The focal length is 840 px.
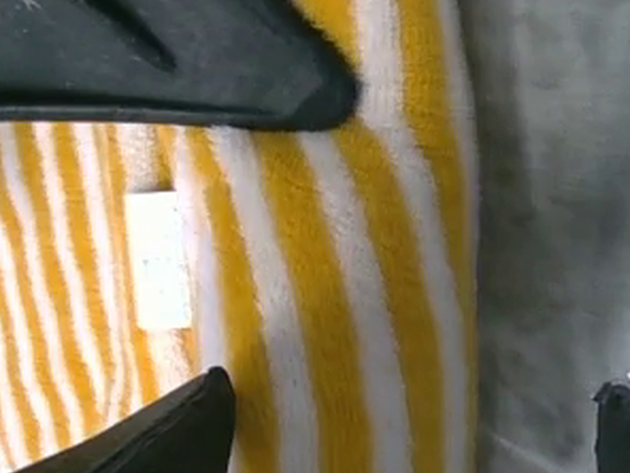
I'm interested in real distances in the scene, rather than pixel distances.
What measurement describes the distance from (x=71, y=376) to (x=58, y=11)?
0.14m

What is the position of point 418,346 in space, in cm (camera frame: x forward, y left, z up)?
(16.2, -2.0, -2.2)

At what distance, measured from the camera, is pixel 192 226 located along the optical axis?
0.17 meters

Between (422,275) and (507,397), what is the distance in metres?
0.05

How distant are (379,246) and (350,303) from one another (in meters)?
0.01

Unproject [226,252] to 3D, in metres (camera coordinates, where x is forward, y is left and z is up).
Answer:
(0.166, 0.017, -0.003)

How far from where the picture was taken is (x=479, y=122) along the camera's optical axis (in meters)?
0.19

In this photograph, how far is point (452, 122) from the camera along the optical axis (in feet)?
0.55

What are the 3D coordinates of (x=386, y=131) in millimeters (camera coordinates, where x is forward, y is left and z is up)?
(165, -14, 21)

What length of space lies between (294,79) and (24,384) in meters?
0.18

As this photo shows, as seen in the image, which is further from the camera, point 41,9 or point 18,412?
point 18,412

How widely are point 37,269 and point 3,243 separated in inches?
0.63

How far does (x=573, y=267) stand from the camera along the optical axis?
17.9 centimetres

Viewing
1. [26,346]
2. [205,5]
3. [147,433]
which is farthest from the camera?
[26,346]

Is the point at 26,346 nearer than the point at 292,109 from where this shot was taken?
No

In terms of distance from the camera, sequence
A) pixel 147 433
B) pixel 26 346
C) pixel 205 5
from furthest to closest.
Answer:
pixel 26 346 → pixel 205 5 → pixel 147 433

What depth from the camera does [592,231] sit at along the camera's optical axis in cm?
17.5

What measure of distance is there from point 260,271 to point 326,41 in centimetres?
4.5

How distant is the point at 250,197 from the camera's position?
6.54 inches

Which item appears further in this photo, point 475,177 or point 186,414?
point 475,177

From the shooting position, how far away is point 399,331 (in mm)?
161

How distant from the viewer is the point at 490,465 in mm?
201

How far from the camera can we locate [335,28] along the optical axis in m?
0.16
